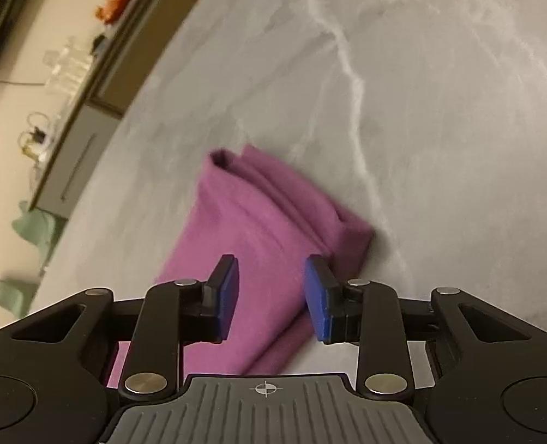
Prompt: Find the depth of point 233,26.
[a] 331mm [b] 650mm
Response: [a] 331mm

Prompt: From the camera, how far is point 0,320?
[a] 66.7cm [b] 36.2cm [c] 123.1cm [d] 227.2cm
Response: [d] 227.2cm

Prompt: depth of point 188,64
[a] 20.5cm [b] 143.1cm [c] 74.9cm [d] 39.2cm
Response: [d] 39.2cm

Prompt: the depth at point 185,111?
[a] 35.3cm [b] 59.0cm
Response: [a] 35.3cm

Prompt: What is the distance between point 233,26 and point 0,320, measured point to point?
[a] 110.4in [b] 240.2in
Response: [a] 110.4in

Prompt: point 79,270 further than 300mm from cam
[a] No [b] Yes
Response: [b] Yes

